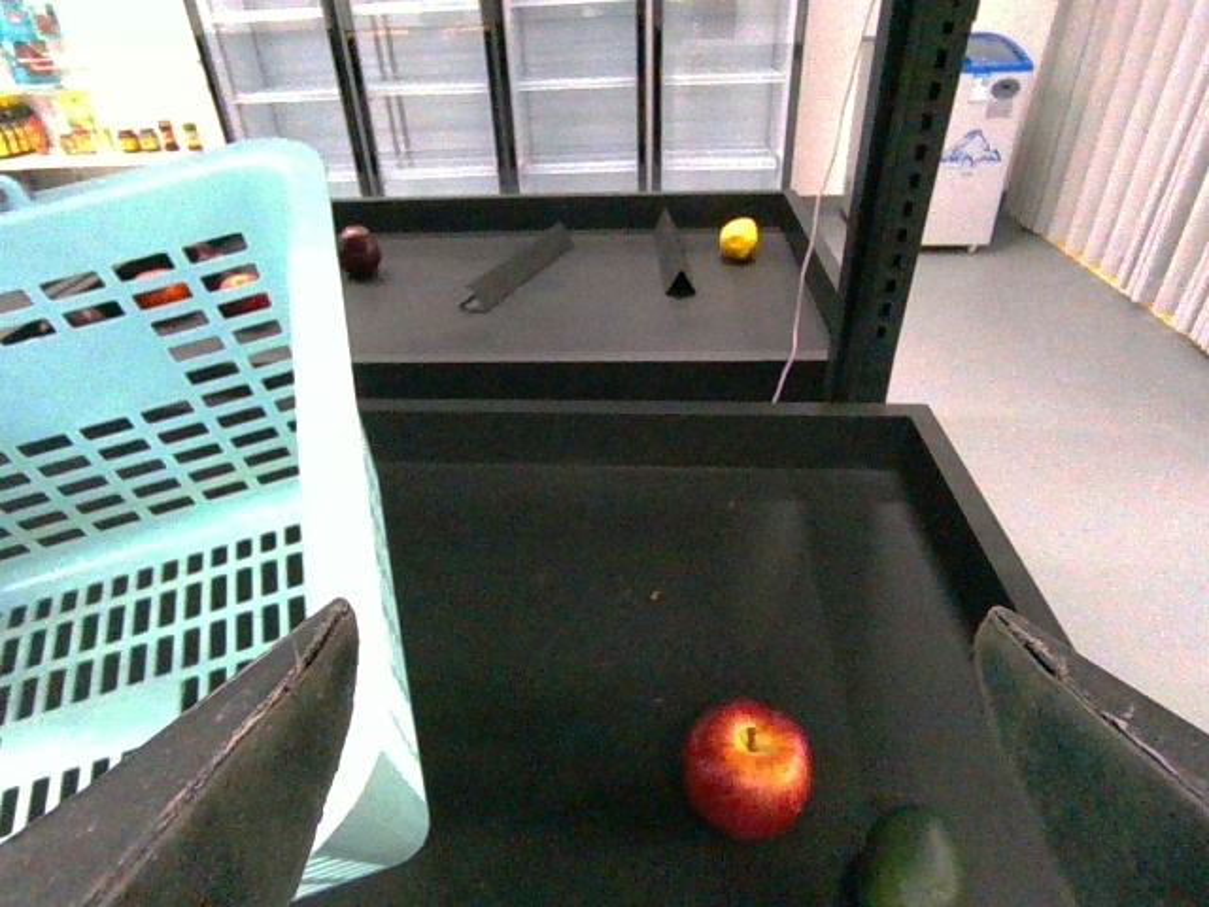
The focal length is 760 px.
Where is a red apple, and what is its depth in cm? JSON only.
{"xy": [747, 766], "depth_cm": 46.6}
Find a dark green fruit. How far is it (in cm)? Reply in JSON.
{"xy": [911, 860], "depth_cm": 42.7}
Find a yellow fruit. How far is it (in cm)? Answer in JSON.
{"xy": [737, 239], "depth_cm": 134.9}
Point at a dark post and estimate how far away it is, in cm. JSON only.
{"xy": [898, 189], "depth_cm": 68.9}
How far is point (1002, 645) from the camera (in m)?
0.10
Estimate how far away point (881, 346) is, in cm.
79.1
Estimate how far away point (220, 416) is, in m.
0.37
